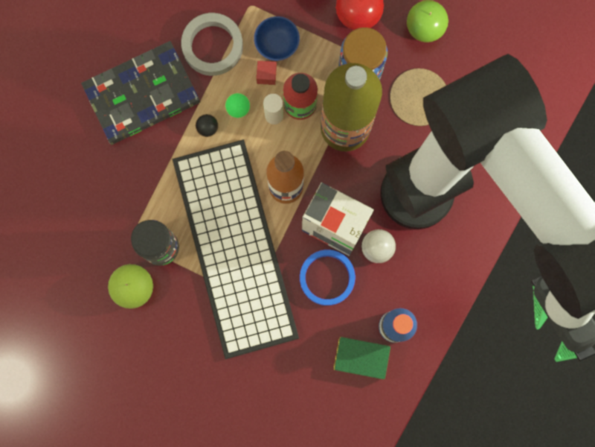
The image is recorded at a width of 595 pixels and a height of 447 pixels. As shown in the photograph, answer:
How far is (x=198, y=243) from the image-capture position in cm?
165.2

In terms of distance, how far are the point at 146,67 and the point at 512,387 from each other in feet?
4.359

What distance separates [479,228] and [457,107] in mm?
656

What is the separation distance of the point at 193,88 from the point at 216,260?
30.4cm

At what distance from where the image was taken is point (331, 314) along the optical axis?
165.0 centimetres

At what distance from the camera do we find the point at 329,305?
1.637 m

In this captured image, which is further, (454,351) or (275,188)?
(454,351)

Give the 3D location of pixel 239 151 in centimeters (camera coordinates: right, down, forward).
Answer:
(-10.0, -12.5, 167.1)

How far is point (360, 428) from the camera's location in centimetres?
162.4

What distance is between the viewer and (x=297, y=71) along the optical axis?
170.7 centimetres

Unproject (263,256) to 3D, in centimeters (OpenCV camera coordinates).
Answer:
(-5.8, 5.7, 164.6)

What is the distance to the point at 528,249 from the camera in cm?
252.1

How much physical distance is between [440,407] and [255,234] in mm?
1029

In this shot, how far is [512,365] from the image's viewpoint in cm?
248.0

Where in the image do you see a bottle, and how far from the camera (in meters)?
(398, 325), 1.510 meters

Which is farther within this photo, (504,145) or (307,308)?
(307,308)

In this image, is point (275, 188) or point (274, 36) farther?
point (274, 36)

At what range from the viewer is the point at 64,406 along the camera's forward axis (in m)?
1.628
